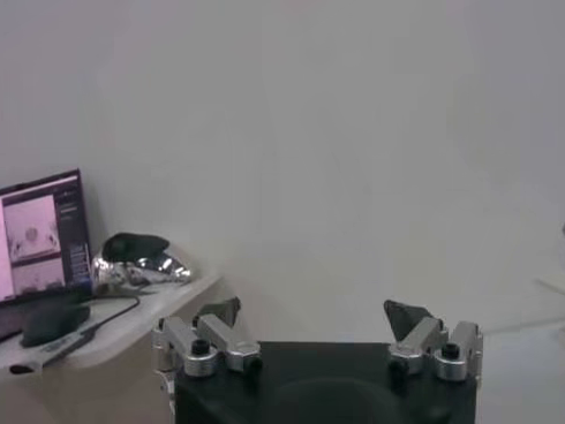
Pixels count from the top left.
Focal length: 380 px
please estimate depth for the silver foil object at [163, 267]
approximately 68.9 cm
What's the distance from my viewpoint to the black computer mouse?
approximately 48.0 cm
